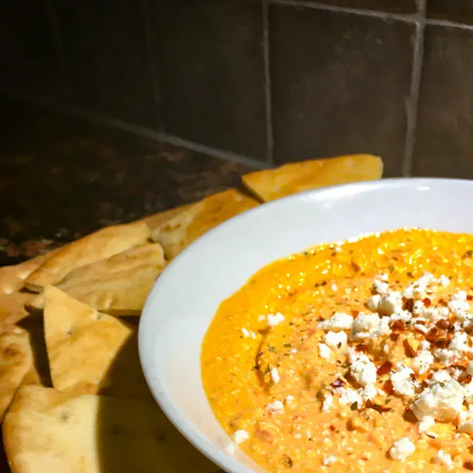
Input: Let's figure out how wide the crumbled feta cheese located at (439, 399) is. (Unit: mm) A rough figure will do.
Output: 13 millimetres
